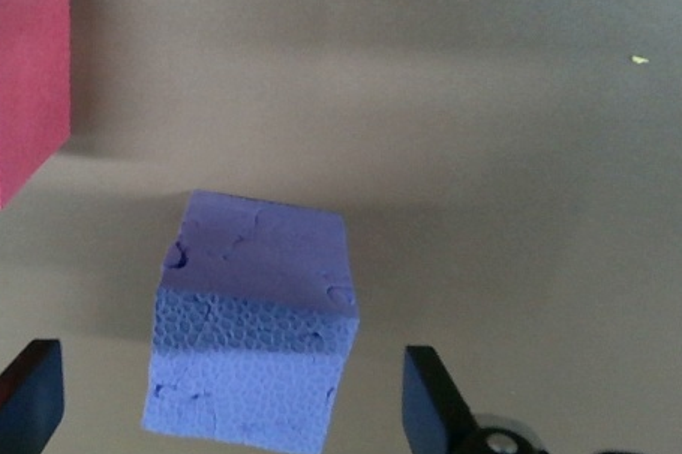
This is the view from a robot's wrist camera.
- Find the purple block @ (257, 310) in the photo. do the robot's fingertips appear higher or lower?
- Lower.
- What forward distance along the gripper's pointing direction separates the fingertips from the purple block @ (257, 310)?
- 0.007 meters.
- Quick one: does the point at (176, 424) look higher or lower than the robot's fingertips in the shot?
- Lower.
